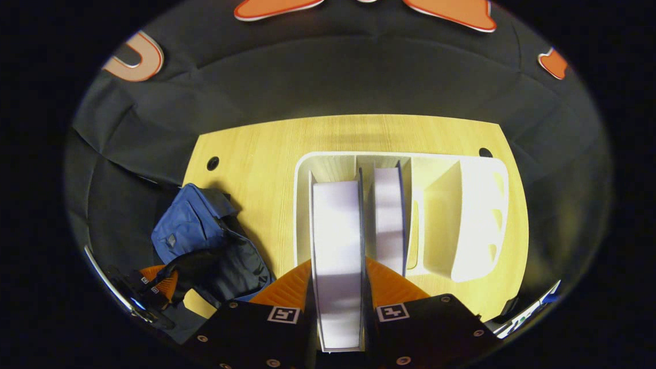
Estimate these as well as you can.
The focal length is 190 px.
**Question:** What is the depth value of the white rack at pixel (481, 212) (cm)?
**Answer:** I'd estimate 21.5 centimetres.

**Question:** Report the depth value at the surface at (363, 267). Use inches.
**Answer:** Roughly 4.1 inches from the viewpoint.

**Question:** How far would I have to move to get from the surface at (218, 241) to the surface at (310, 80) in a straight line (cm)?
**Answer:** It's about 43.9 centimetres.

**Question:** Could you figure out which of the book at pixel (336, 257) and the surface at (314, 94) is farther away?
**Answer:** That's the surface at (314, 94).

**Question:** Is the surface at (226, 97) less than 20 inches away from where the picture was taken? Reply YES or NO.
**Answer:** YES

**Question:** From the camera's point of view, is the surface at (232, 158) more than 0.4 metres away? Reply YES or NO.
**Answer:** YES

